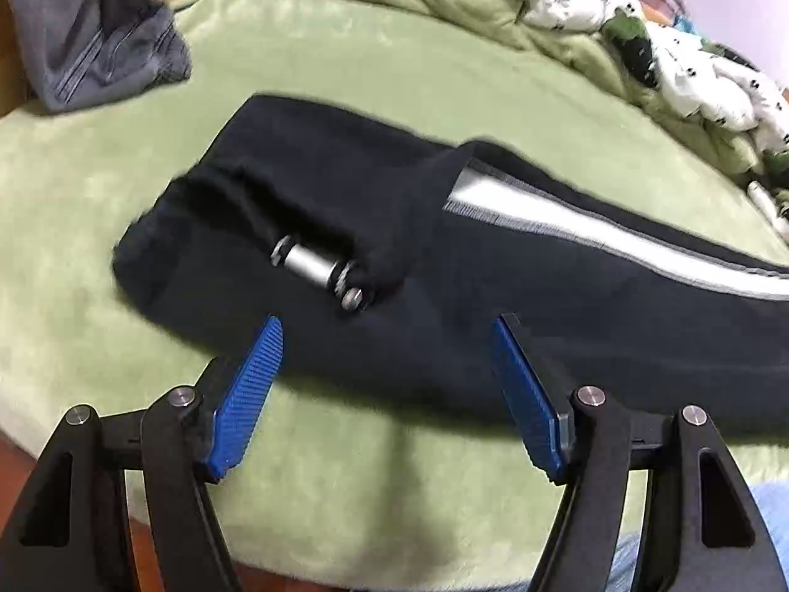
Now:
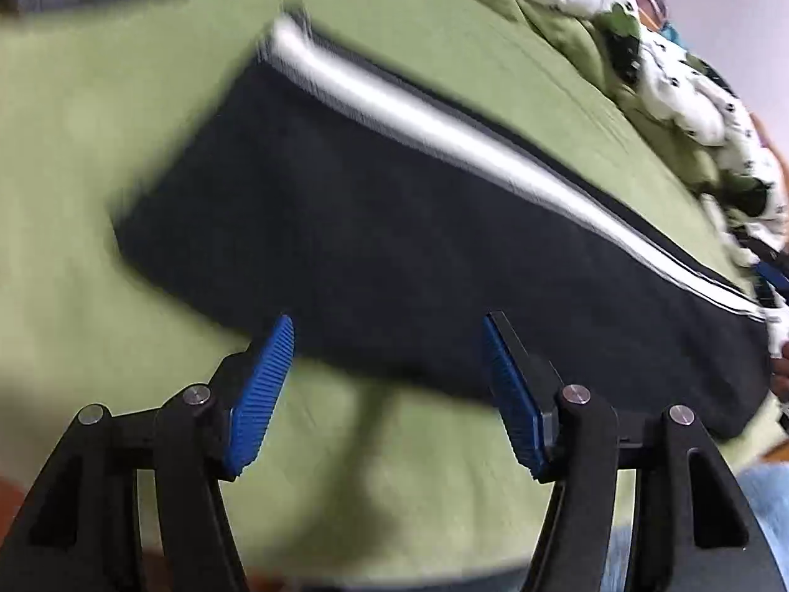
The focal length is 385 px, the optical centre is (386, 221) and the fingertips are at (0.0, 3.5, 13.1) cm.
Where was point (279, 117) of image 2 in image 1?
[256, 167]
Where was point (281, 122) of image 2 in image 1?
[258, 171]
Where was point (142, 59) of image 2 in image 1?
[149, 134]
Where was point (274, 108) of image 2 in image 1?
[252, 160]
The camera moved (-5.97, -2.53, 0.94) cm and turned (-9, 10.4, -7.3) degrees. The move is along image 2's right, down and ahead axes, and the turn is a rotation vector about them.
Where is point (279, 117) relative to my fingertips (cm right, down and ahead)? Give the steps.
Same point in image 1: (256, 167)
Lens distortion: small
Corrected for the turn = (256, 167) rotated by (9, -10.4, 7.3) degrees = (178, 73)
Parallax in x = 178 − 279 = -101 px
Pixels from centre = 178 − 386 = -208 px
Depth = (focal length × move right − pixels from centre × move ahead) ÷ parallax = (385 × (-5.97) − (-208) × 0.94) ÷ (-101) = (-2298.45 − (-195.52)) ÷ (-101) = -2102.93 ÷ (-101) = 20.8 cm
Right of the camera ≈ -6.1 cm
Down from the camera ≈ -6.0 cm
Offset = (right, down, depth) − fingertips = (-6.1, -6.0, 20.8) − (0.0, 3.5, 13.1) = (-6.1, -9.5, 7.7) cm
Is that point where the fingertips would close? no
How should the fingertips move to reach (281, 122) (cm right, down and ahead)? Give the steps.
Same point in image 1: (258, 171)
Lens distortion: small
Corrected for the turn = (258, 171) rotated by (9, -10.4, 7.3) degrees = (180, 78)
Parallax in x = 180 − 281 = -101 px
Pixels from centre = 180 − 386 = -206 px
Depth = (focal length × move right − pixels from centre × move ahead) ÷ parallax = (385 × (-5.97) − (-206) × 0.94) ÷ (-101) = (-2298.45 − (-193.64)) ÷ (-101) = -2104.81 ÷ (-101) = 20.8 cm
Right of the camera ≈ -6.0 cm
Down from the camera ≈ -5.6 cm
Offset = (right, down, depth) − fingertips = (-6.0, -5.6, 20.8) − (0.0, 3.5, 13.1) = (-6.0, -9.1, 7.7) cm
Is that point where the fingertips would close? no
